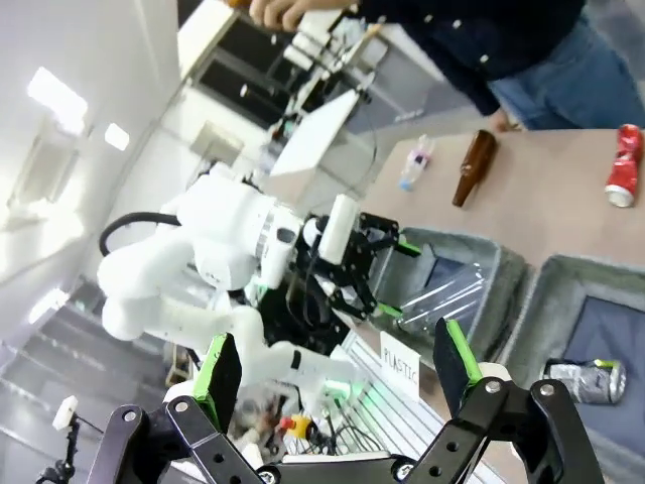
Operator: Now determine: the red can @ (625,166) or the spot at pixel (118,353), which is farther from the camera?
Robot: The spot at pixel (118,353) is farther.
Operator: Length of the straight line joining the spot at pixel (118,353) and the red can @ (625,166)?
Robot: Close to 4.65 meters.
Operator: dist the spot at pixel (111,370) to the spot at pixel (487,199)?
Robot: The distance is about 4.05 meters.
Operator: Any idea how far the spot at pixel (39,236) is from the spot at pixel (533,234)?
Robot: Looks like 3.55 meters.
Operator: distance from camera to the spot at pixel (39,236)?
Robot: I'd estimate 2.62 meters.
